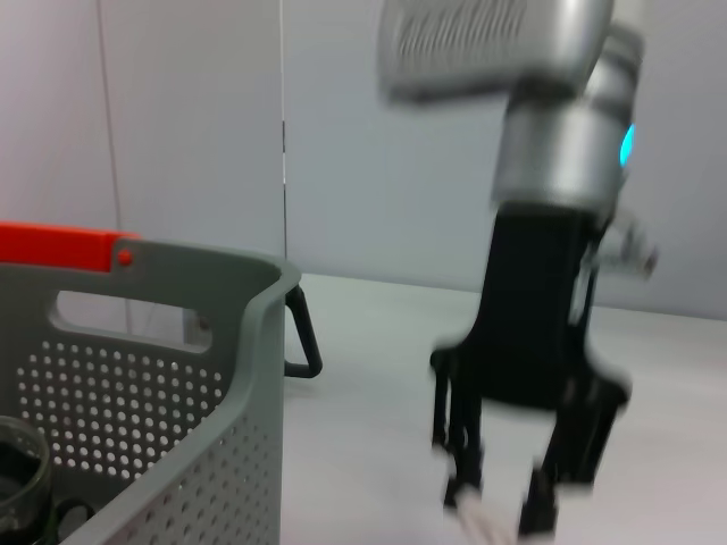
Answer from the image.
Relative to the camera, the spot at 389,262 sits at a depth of 0.954 metres.
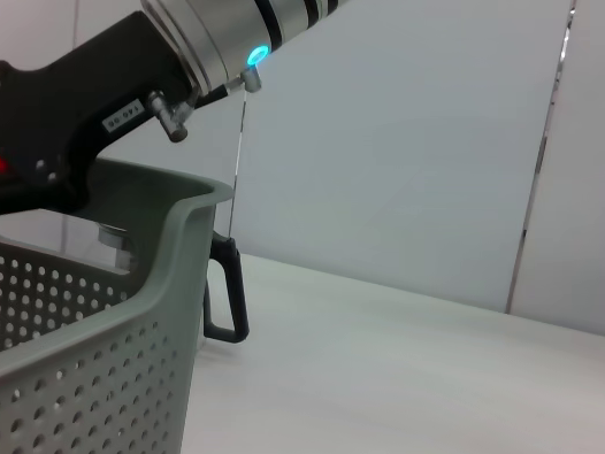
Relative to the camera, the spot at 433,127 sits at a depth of 0.883 metres.
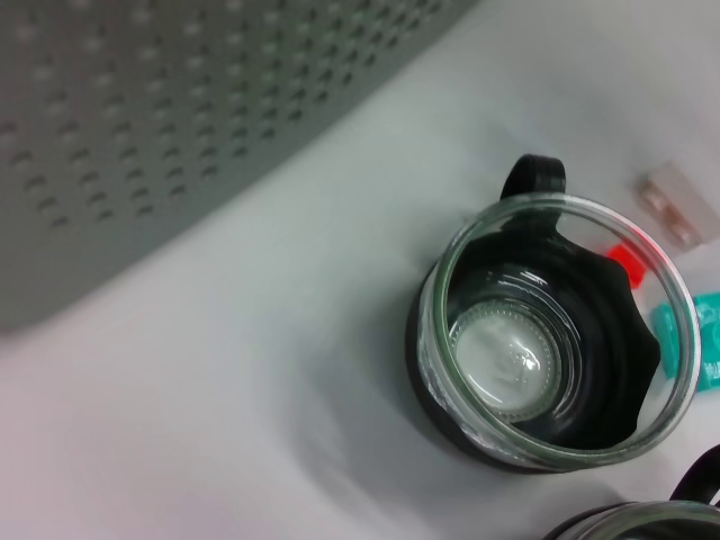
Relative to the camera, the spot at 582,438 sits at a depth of 0.202 metres.
